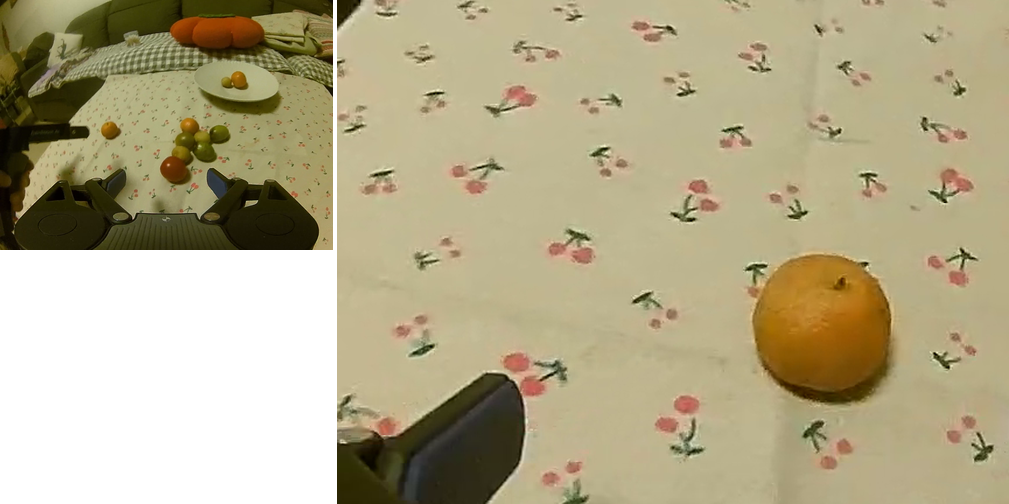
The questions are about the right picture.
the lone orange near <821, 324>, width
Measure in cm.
approximately 3.6 cm

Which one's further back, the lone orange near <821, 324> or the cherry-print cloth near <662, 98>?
the cherry-print cloth

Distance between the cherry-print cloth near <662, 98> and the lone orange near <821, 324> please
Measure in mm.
approximately 119 mm

